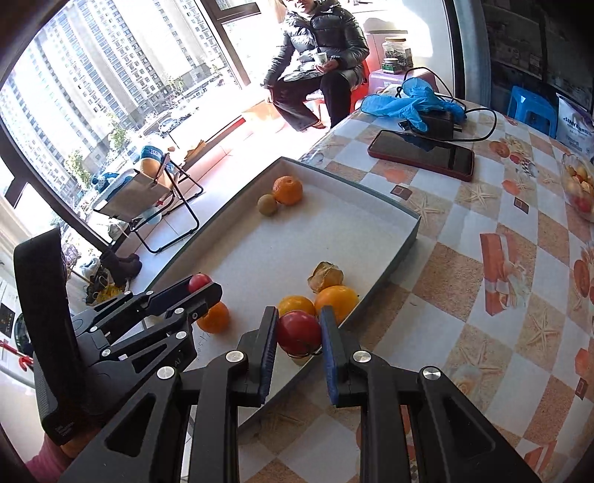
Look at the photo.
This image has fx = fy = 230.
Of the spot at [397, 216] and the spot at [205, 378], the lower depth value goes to the spot at [205, 378].
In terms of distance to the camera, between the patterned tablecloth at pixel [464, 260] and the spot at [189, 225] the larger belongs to the spot at [189, 225].
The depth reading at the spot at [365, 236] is 23.5 cm.
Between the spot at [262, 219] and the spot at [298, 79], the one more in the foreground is the spot at [262, 219].
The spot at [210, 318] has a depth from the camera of 20.2 cm.
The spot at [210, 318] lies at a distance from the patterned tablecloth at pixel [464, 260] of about 25.7 cm.
